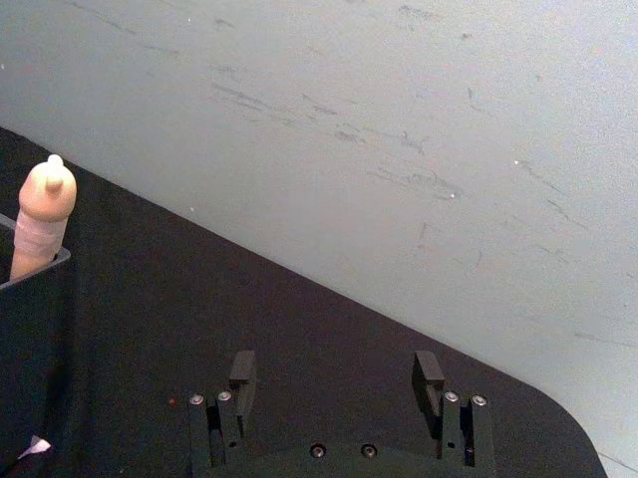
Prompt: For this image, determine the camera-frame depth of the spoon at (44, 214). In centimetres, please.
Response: 13.9 cm

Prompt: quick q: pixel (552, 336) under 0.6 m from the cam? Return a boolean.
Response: true

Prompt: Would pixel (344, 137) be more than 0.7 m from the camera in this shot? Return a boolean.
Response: false

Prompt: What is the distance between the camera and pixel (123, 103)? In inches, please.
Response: 17.5 in

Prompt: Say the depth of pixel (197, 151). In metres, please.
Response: 0.439 m

